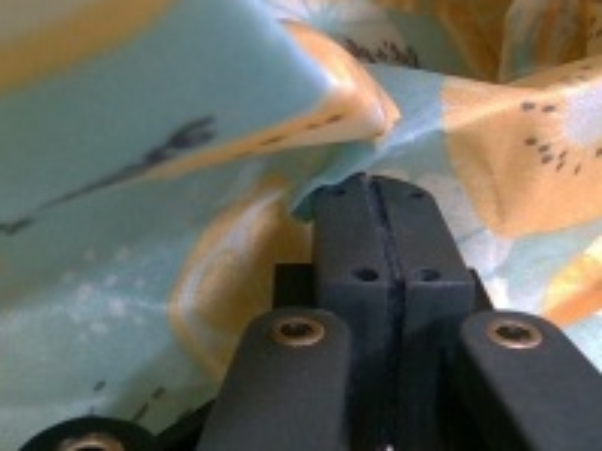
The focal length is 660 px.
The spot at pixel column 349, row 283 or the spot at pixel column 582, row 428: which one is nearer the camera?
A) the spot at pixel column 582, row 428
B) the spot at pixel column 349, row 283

A

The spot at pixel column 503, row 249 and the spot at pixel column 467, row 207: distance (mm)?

11 millimeters

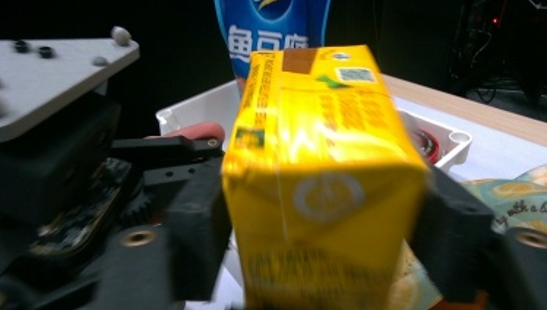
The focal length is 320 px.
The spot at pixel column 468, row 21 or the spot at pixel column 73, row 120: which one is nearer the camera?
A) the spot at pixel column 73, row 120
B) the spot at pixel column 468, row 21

A

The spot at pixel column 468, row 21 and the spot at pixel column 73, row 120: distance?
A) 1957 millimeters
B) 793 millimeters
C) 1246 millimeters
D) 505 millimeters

A

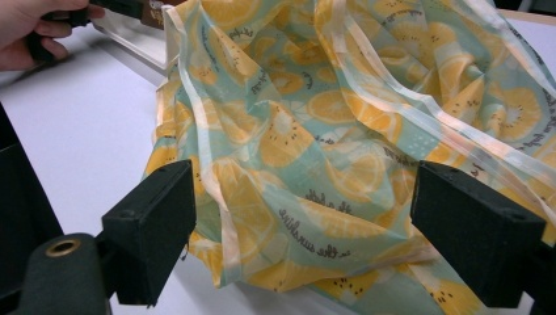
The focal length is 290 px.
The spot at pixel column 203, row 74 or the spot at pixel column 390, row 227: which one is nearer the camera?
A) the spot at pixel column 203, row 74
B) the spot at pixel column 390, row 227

B

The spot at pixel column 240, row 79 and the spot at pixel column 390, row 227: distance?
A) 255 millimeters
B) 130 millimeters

B

